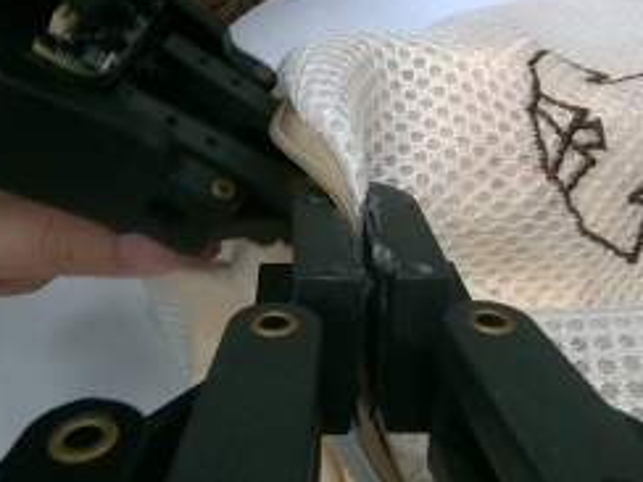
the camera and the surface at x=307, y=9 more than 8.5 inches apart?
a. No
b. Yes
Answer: b
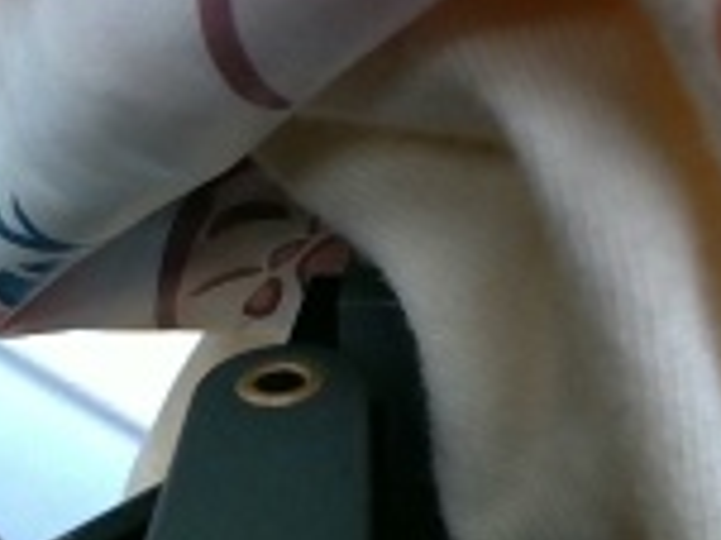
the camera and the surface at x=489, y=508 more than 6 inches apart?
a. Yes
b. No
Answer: b
